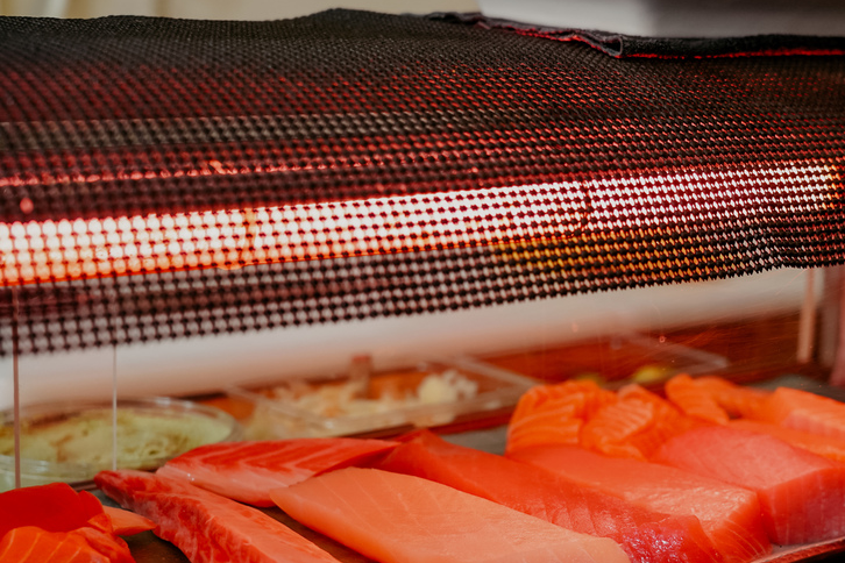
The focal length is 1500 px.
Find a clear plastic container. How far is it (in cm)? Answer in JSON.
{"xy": [377, 400], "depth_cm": 83.3}
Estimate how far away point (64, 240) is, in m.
0.464
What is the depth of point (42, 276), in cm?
46.4
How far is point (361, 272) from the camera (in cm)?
50.1
